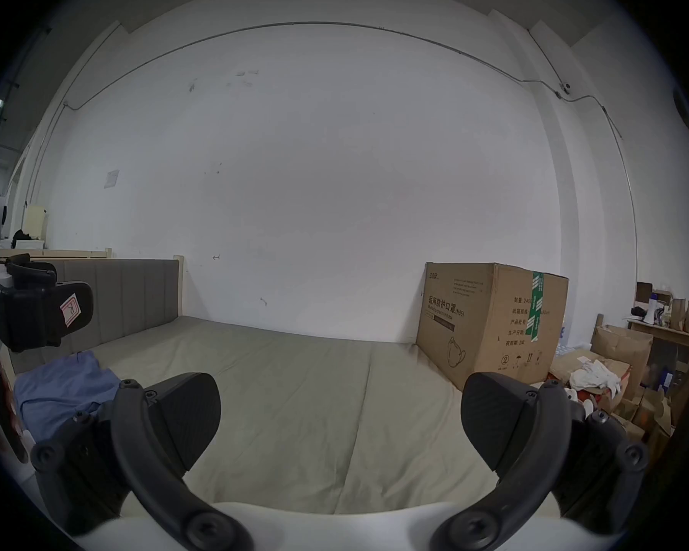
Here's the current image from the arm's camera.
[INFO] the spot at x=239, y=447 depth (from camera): 14 in
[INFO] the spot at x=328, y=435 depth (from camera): 17 in
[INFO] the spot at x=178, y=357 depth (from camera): 25 in
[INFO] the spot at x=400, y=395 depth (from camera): 26 in
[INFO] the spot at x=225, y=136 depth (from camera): 44 in
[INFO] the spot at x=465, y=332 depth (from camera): 30 in
